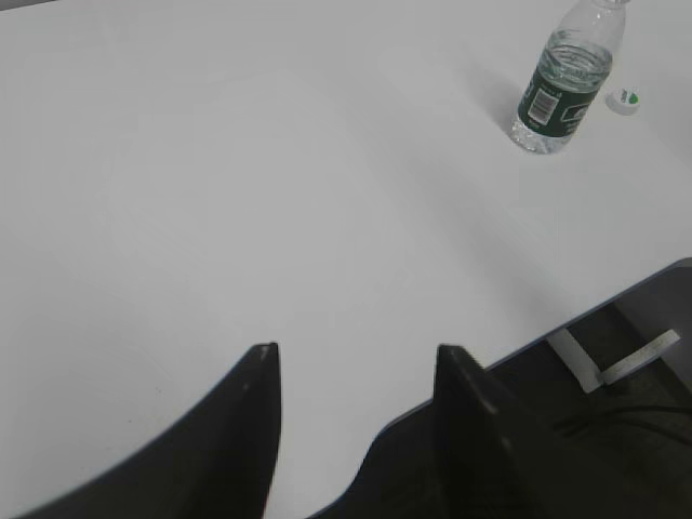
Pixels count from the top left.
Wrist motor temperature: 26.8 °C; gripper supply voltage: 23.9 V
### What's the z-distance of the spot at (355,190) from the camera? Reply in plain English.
Estimated at 50.1 centimetres.

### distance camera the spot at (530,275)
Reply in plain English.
Looks like 46.3 centimetres.

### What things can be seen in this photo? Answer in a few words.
bottle, cap, table, gripper fingers

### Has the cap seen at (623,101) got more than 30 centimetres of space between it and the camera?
yes

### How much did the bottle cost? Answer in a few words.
can't tell from the photo

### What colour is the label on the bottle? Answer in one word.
green

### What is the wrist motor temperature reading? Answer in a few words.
26.8 °C

